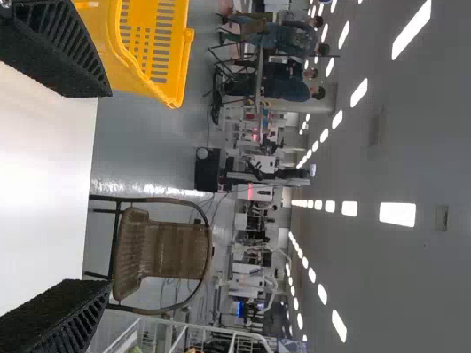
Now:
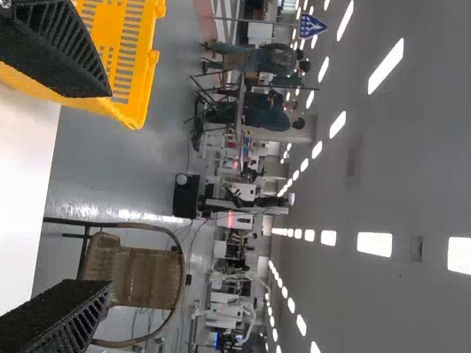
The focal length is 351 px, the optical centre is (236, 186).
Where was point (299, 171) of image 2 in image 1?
[319, 142]
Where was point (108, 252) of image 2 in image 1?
[139, 226]
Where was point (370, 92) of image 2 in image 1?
[394, 57]
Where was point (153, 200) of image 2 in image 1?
[175, 175]
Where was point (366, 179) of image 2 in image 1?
[389, 149]
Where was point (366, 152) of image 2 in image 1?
[389, 120]
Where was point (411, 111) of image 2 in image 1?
[437, 76]
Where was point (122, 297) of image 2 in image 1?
[154, 268]
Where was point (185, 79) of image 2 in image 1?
[203, 51]
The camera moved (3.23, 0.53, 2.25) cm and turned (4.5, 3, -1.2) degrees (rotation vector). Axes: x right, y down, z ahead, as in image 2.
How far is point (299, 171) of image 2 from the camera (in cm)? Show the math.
In image 1: (319, 142)
Lens distortion: small
Without the rotation = (319, 142) rotated by (-4.5, -3, 1.2) degrees = (300, 172)
Disparity in x = 300 - 299 = 1 px, too small to triangulate
Estimated depth ≈ 887.2 cm
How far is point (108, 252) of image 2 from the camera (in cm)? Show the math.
In image 1: (139, 226)
Lens distortion: small
Without the rotation = (139, 226) rotated by (-4.5, -3, 1.2) degrees = (116, 253)
Disparity in x = 116 - 108 = 8 px, too small to triangulate
Estimated depth ≈ 171.0 cm
